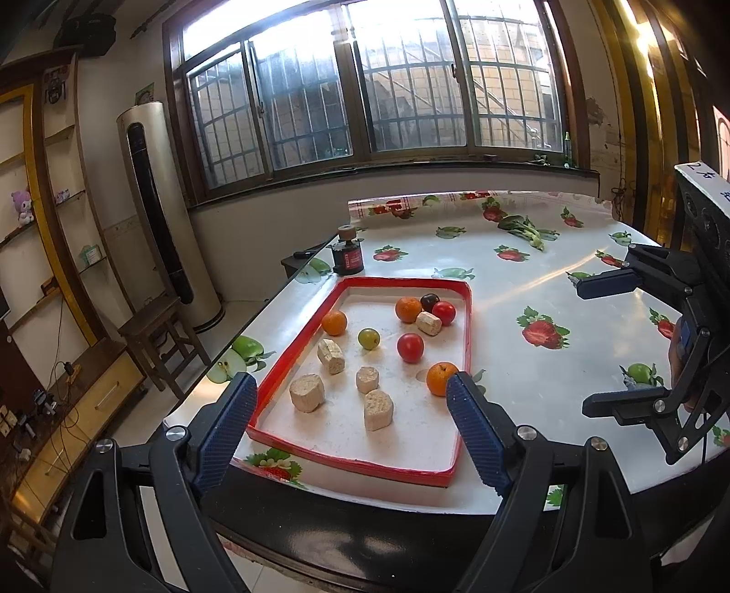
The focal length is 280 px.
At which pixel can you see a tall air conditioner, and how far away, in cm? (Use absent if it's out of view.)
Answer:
(160, 205), 146.1cm
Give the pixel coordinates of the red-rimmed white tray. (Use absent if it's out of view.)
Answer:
(269, 379)
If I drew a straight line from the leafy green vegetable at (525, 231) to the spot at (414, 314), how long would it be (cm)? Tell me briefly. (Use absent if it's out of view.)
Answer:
The distance from the leafy green vegetable at (525, 231) to the spot at (414, 314) is 44.0cm.
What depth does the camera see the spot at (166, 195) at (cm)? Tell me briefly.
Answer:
From the viewpoint of this photo, the spot at (166, 195) is 150.2cm away.
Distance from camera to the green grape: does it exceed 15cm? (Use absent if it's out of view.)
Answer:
Yes.
